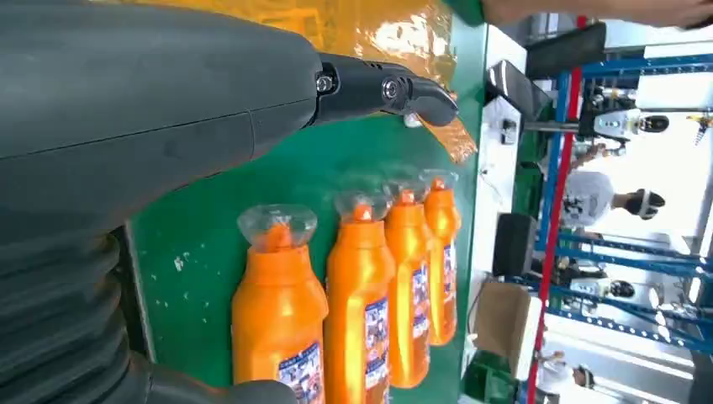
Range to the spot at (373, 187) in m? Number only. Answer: 0.454
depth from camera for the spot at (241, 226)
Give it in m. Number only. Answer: 0.275
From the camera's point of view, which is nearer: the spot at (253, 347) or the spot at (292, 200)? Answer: spot at (253, 347)
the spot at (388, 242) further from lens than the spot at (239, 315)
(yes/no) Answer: yes
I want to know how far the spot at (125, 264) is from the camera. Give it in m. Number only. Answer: 0.209
